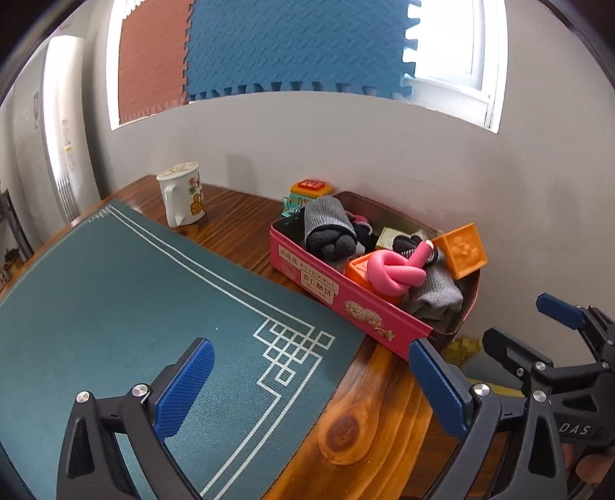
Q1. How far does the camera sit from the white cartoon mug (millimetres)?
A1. 367 millimeters

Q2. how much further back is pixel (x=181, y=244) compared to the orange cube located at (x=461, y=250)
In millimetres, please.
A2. 122 millimeters

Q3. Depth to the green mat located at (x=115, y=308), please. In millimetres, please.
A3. 247 millimeters

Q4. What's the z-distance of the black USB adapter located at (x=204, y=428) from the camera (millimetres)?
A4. Can't see any black USB adapter

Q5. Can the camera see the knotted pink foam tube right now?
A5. Yes

